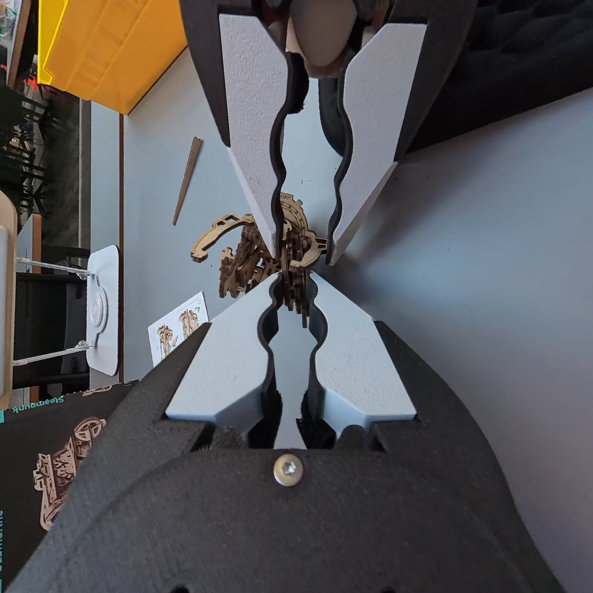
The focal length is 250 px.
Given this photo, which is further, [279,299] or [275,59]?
[279,299]

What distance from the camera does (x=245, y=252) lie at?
0.513 ft

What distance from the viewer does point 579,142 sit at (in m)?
0.109

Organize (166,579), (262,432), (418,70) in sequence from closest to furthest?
(166,579) < (418,70) < (262,432)

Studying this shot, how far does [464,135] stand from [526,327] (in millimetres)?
104

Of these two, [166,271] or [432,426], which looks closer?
[432,426]

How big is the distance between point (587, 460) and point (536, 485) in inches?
0.94

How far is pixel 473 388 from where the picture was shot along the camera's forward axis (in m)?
0.130

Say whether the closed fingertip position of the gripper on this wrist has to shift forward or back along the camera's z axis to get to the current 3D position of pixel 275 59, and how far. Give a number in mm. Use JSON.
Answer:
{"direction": "back", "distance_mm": 62}

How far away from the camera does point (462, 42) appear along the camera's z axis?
8.3cm

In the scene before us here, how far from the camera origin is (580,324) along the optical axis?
108mm

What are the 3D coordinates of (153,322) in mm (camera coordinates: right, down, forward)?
(-199, 36, 346)

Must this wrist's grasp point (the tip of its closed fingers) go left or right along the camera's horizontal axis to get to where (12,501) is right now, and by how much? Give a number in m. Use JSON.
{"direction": "left", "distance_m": 0.287}

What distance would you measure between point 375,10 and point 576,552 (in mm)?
225

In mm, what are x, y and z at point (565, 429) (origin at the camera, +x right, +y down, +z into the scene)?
(119, 59, 110)

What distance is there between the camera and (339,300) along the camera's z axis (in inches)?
4.22

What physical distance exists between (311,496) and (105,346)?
53.0cm

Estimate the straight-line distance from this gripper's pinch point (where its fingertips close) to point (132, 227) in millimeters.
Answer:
364

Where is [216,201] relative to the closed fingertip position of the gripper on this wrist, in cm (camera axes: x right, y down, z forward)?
(-8.4, -8.6, 11.2)

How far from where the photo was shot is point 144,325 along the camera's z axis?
1.184ft

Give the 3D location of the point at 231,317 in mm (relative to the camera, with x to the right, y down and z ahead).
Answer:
(-25, 8, 97)

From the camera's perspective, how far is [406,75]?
89mm

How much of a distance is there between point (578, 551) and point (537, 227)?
0.142 m

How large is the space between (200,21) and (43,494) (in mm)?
434

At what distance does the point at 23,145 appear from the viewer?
391.8cm

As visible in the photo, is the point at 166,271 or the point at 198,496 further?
the point at 166,271

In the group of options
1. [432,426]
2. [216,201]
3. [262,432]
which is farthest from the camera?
[216,201]
